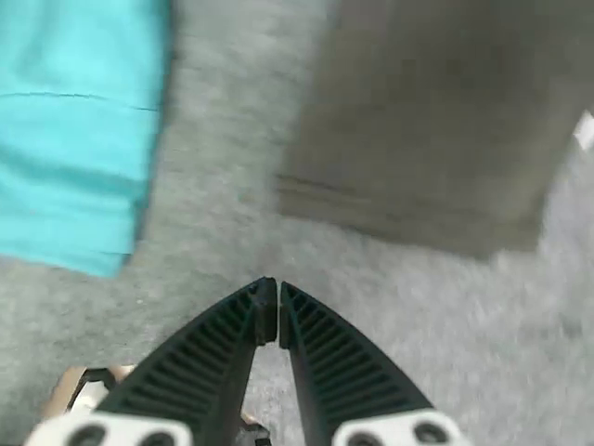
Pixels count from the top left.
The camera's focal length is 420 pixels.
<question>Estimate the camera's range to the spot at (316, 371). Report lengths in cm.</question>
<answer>The camera is 9.5 centimetres from the spot at (316, 371).</answer>
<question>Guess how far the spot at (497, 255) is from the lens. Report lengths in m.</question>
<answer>It's about 0.265 metres away.</answer>
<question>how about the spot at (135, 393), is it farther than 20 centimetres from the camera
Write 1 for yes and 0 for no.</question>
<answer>0</answer>
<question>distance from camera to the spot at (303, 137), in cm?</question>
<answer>I'd estimate 20.5 centimetres.</answer>
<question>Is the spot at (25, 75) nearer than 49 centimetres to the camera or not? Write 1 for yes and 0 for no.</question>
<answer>1</answer>
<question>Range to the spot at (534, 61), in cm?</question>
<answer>Looks like 21.4 centimetres.</answer>
